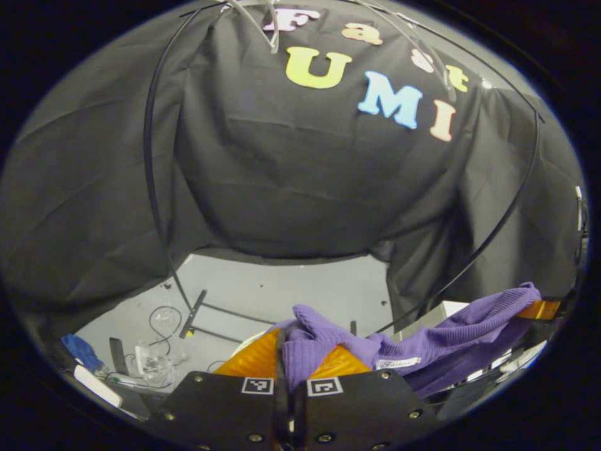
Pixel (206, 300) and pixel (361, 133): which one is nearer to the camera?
Pixel (361, 133)
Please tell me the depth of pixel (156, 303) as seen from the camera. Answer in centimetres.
About 80.3 centimetres
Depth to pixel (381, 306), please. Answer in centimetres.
About 105.7 centimetres
